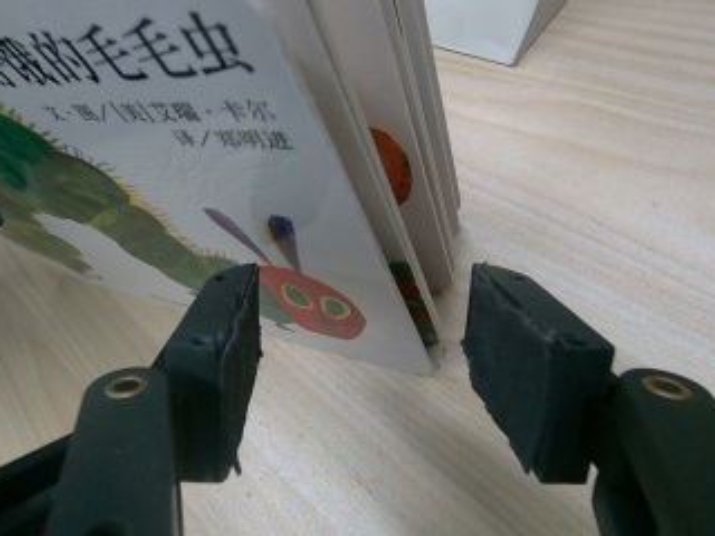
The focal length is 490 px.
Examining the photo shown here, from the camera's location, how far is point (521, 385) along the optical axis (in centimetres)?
7.9

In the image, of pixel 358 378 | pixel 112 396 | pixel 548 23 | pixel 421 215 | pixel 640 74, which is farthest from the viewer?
pixel 548 23

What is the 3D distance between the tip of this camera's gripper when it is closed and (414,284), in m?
0.013

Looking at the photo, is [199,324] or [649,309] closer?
[199,324]

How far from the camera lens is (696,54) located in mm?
173

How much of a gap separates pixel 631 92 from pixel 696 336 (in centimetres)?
8.8

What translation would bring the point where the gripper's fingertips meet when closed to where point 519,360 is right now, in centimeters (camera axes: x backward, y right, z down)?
(3.4, 2.5, 0.8)

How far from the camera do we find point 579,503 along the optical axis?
0.125 meters

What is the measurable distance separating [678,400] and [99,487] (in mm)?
70

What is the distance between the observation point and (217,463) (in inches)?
2.82

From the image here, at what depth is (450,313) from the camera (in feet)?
0.515

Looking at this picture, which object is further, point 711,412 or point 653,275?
point 653,275

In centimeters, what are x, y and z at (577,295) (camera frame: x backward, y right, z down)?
(-14.8, 6.5, 0.8)

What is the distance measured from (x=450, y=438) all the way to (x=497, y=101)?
125mm

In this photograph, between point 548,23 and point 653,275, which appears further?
point 548,23

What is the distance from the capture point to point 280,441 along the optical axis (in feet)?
0.503

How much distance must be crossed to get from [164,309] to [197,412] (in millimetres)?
133

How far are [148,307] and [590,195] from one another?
168 mm

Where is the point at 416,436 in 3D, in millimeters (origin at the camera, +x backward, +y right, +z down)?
(-143, 17, 49)

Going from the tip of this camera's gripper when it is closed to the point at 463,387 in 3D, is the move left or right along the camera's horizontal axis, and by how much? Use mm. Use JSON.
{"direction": "right", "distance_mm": 31}

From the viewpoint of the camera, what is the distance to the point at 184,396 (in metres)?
0.069

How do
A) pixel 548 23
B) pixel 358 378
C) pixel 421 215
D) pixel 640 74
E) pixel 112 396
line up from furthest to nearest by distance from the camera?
pixel 548 23, pixel 640 74, pixel 358 378, pixel 421 215, pixel 112 396

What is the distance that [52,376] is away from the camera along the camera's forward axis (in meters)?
0.191

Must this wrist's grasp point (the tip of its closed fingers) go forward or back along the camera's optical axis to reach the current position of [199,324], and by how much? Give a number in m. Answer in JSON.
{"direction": "back", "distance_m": 0.038}

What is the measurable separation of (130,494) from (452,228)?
13.3cm

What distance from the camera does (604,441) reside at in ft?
0.236

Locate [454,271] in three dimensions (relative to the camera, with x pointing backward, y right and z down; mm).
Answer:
(-163, 32, 1)
